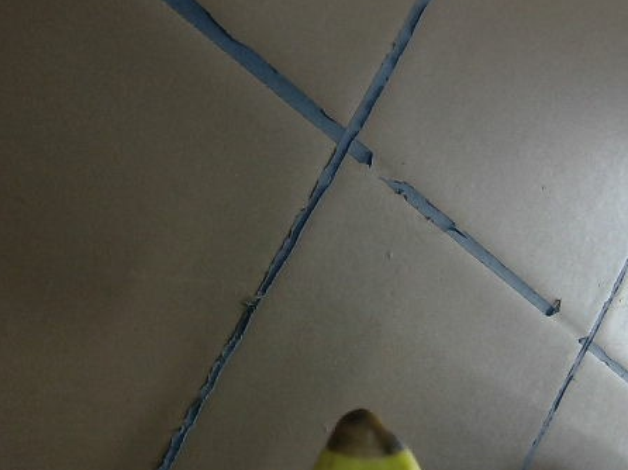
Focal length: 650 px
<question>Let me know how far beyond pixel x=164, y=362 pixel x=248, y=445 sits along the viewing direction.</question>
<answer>Roughly 5 cm.</answer>
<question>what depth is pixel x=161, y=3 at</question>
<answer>Roughly 30 cm.</answer>
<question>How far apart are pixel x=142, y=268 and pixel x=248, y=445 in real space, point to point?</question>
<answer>Roughly 14 cm.</answer>
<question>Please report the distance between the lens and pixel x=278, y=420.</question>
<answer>Roughly 41 cm.</answer>
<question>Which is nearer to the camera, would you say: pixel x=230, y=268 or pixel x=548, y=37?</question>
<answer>Pixel x=230, y=268.</answer>
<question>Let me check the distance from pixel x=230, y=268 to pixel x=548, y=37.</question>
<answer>Roughly 29 cm.</answer>
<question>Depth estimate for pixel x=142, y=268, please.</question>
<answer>Roughly 33 cm.</answer>
